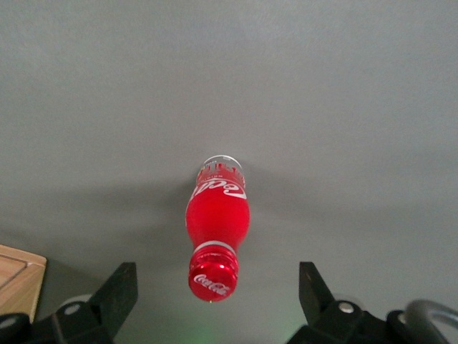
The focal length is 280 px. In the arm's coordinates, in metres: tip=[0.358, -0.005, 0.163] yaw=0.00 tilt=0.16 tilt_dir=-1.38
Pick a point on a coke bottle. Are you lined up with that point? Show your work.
Coke bottle: at (216, 224)
Where the gripper would land: (215, 265)
Offset right in the image ~ 0.001 m
Offset up in the image ~ 0.007 m
Image right, in the arm's axes = (cos(yaw), sin(yaw)) = (cos(0.00), sin(0.00)) = (1.000, 0.000)
Image up, in the arm's axes = (-sin(yaw), cos(yaw)) = (0.000, 1.000)
Move = offset right * image right + offset up * image up = 0.001 * (1.000, 0.000) + 0.007 * (0.000, 1.000) = (0.001, 0.007) m
Target = tip + move = (0.358, -0.005) + (0.001, 0.007) = (0.359, 0.002) m
Distance to move = sqrt(0.001**2 + 0.007**2) = 0.007 m
Lined up (within 0.02 m)? 0.007 < 0.02, so yes
